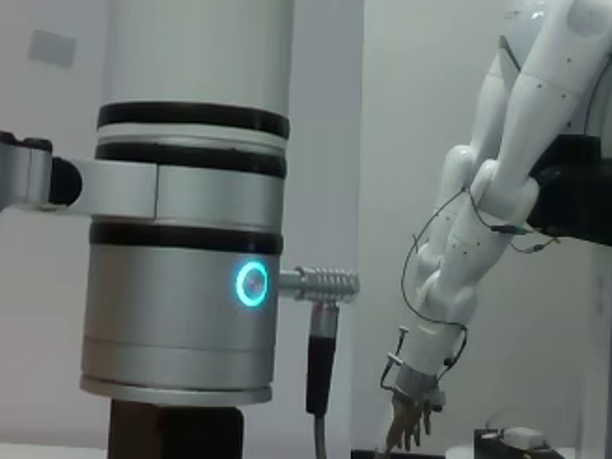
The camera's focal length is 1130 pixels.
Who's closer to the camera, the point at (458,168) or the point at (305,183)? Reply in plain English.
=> The point at (305,183) sits closer.
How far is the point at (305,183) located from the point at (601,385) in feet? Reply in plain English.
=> Just about 4.8 feet.
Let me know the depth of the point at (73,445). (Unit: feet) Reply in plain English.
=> 2.5 feet or so.
